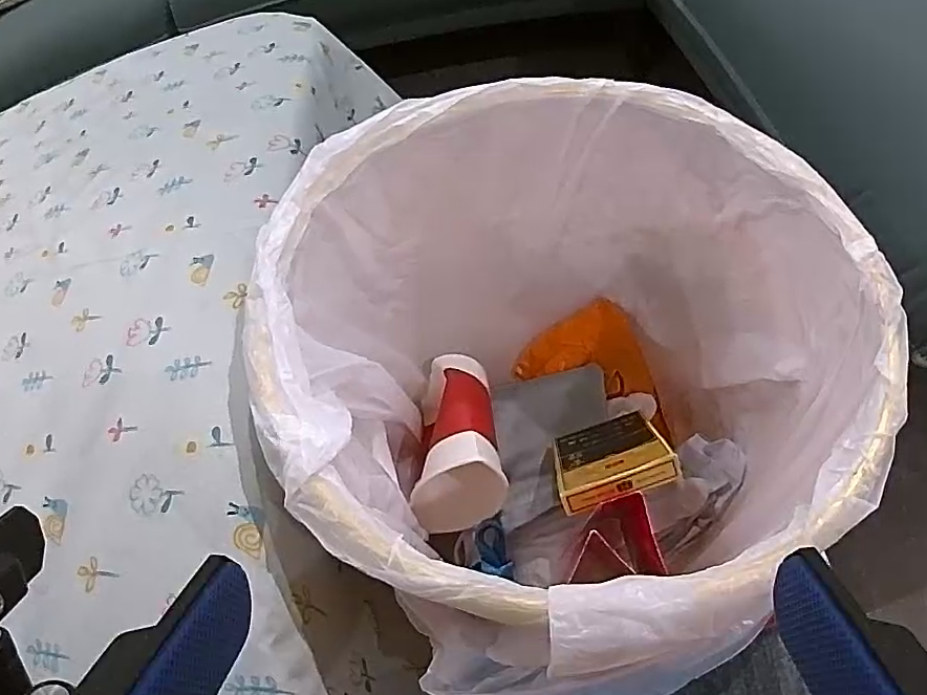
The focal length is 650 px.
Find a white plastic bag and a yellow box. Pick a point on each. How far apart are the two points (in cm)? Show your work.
White plastic bag: at (454, 223), depth ≈ 33.8 cm
Yellow box: at (605, 460), depth ≈ 31.1 cm
Difference across the image ≈ 14.4 cm
Depth difference = 33.8 − 31.1 = 2.7 cm
Total distance = √(difference across the image² + depth difference²) = √(14.4² + 2.7²) = 14.7 cm
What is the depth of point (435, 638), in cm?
21.8
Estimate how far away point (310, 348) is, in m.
0.235
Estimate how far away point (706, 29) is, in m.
0.611
